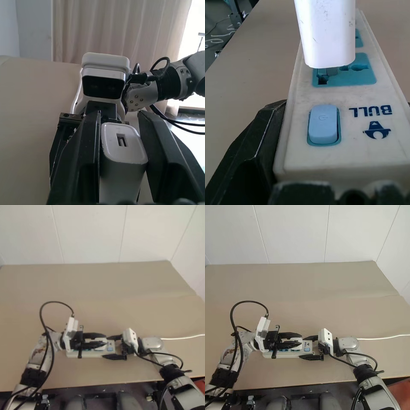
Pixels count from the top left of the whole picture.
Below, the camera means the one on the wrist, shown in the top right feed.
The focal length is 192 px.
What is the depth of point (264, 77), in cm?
17.1
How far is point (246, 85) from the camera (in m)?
0.16
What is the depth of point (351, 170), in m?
0.06
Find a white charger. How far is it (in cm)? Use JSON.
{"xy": [325, 18], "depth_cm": 7.2}
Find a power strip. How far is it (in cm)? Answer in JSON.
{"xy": [351, 118], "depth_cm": 7.9}
